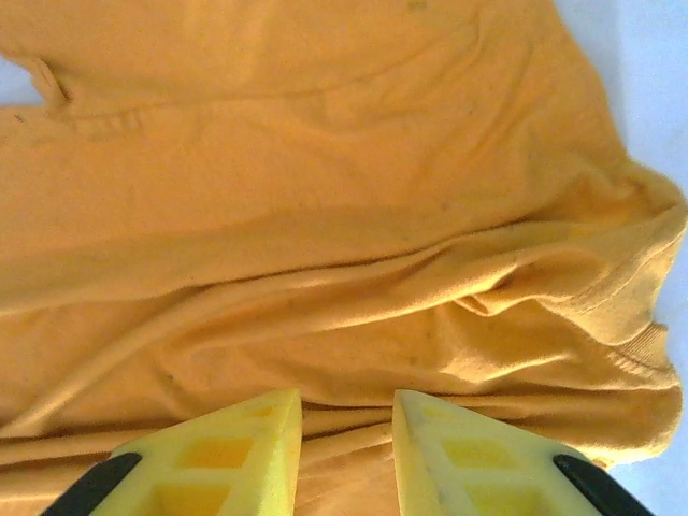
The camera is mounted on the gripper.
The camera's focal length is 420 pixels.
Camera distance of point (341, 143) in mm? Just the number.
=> 189
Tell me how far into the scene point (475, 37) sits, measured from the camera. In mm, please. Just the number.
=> 172
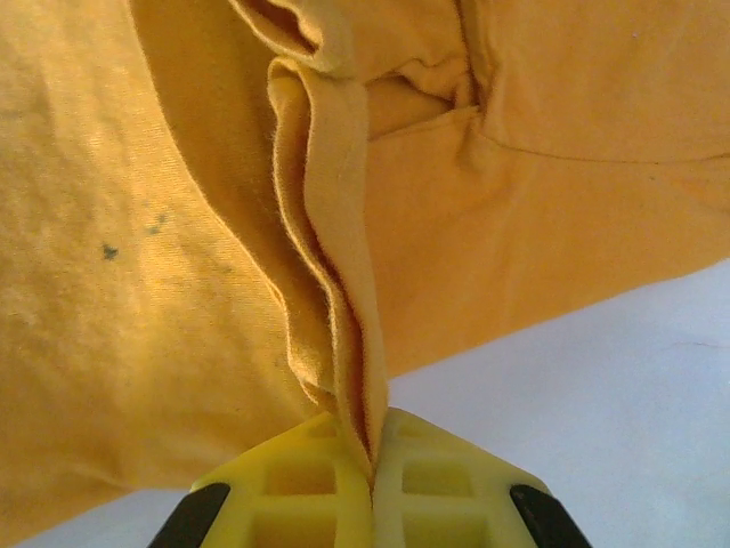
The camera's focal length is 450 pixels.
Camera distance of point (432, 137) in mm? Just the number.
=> 159
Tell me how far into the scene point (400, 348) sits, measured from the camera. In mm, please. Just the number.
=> 172
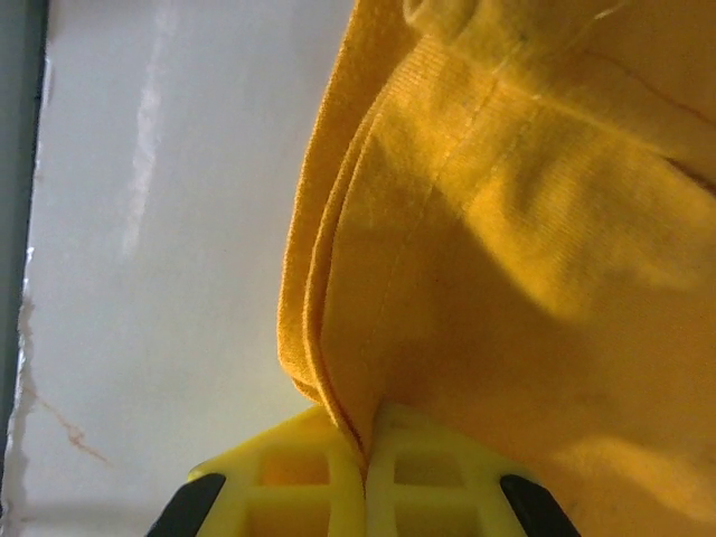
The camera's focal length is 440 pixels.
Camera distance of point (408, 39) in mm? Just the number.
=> 69
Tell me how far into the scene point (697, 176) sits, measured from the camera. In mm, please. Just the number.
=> 74
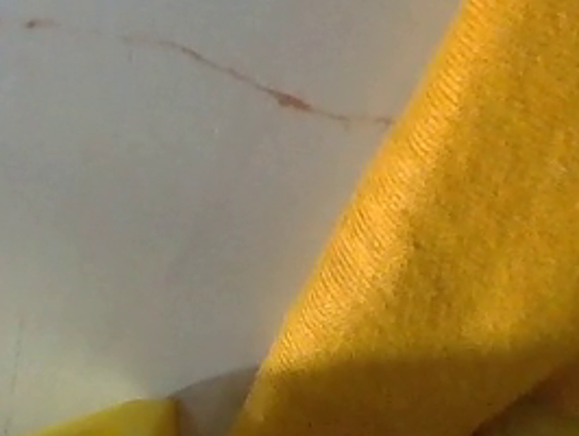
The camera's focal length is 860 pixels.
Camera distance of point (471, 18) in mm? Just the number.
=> 70
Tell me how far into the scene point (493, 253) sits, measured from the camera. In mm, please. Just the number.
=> 76
